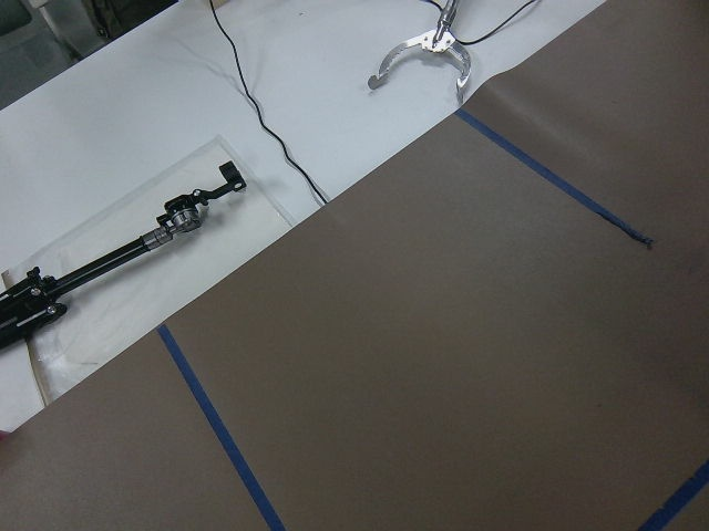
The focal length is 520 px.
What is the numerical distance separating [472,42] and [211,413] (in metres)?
0.662

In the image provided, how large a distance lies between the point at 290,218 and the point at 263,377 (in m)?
0.274

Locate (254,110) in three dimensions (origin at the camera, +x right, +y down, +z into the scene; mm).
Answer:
(-158, -250, 810)

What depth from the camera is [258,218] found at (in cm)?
70.3

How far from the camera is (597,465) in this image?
39.0 cm

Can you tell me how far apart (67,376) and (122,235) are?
0.207m

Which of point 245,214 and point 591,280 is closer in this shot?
point 591,280

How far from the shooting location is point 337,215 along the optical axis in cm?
55.0

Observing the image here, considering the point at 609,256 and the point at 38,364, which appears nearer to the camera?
the point at 609,256

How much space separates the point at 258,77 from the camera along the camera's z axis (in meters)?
0.846

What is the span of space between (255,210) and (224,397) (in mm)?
309

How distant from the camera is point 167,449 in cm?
46.0

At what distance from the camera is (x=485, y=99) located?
58.9 centimetres

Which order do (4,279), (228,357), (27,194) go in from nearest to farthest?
(228,357), (4,279), (27,194)

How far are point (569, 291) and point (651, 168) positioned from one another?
0.161 m

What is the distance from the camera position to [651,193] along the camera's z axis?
49.2 cm

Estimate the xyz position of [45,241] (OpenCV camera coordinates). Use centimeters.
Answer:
(-45.4, -4.0, 75.6)

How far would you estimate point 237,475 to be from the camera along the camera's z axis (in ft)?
1.436

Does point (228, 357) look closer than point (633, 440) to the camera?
No

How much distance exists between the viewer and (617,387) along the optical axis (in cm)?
41.4

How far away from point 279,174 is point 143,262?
0.733 feet

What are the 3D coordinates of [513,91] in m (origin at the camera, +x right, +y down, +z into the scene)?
(0.181, -0.202, 0.587)

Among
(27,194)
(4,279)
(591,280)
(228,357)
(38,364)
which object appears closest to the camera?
(591,280)
